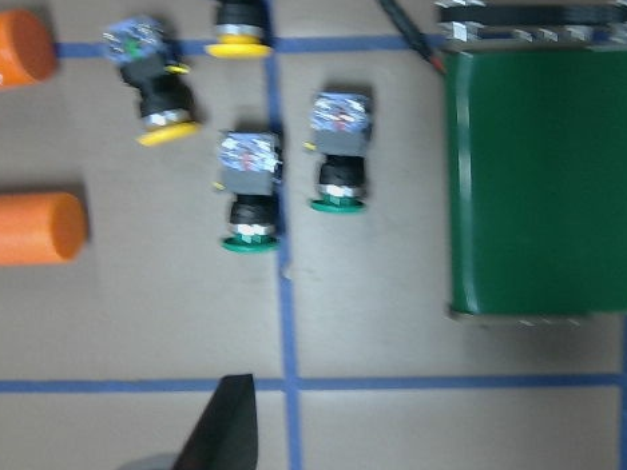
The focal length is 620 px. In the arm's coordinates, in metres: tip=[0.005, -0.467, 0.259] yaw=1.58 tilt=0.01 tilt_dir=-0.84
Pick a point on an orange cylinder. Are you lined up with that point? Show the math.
Orange cylinder: at (18, 227)
Going straight down, the gripper lands at: (414, 201)
Offset right in the image ≈ -0.249 m
Offset up in the image ≈ -0.004 m
Image right, in the arm's axes = (cos(yaw), sin(yaw)) = (cos(1.58), sin(1.58)) = (-0.009, 1.000)
Image up, in the arm's axes = (-sin(yaw), cos(yaw)) = (-1.000, -0.009)
Move = offset right × image right + offset up × image up = -0.249 × (-0.009, 1.000) + (-0.004) × (-1.000, -0.009) = (0.006, -0.249) m
Goal = tip + move = (0.005, -0.467) + (0.006, -0.249) = (0.011, -0.716) m
Length of the move = √(0.006² + (-0.249)²) = 0.249 m
Lined up (within 0.02 m)? 0.249 ≥ 0.02, so no
